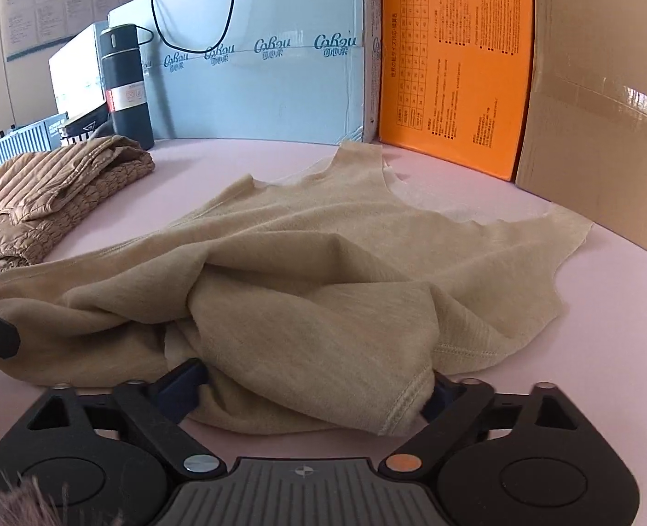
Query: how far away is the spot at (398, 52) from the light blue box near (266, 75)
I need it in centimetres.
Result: 18.2 cm
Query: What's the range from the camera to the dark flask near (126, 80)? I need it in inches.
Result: 16.6 in
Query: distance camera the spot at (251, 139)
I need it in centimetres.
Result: 49.7 cm
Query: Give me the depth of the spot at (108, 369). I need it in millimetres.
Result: 129 mm
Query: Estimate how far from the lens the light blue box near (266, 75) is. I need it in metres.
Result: 0.423 m
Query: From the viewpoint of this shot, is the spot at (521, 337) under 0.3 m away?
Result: Yes
